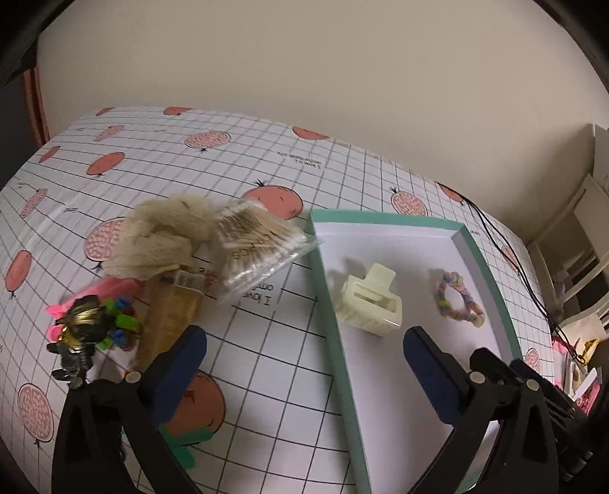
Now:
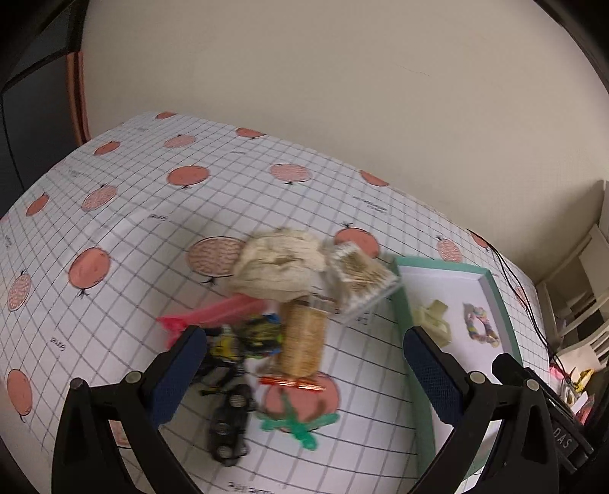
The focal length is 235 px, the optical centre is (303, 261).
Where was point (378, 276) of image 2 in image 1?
[276, 236]
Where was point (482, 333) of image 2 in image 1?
[460, 308]
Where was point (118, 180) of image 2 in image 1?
[50, 182]
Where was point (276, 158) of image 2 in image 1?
[196, 129]
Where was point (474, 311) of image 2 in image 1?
[444, 278]
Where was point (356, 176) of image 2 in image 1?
[287, 133]
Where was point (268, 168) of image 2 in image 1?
[184, 139]
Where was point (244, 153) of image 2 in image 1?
[164, 130]
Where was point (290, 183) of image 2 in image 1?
[203, 150]
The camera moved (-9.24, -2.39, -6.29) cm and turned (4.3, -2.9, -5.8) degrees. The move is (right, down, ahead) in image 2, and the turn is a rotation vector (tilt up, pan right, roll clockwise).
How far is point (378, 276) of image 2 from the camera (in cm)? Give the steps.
Match in image 1: (276, 236)
Lens distortion: small
Corrected for the turn = (276, 236) rotated by (-4.3, 2.9, 5.8) degrees = (290, 252)
Shift in x = 290 - 378 = -88 px
Pixels from centre = 290 - 303 = -13 px
Depth = (focal length * move right - pixels from centre * move ahead) / shift = (235 * (-9.24) - (-13) * (-6.29)) / (-88) = (-2171.4 - 81.77) / (-88) = -2253.17 / (-88) = 25.6 cm
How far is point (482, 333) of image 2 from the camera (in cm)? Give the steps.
Match in image 1: (460, 308)
Lens distortion: too large to triangulate
Depth by eye ≈ 27.1 cm
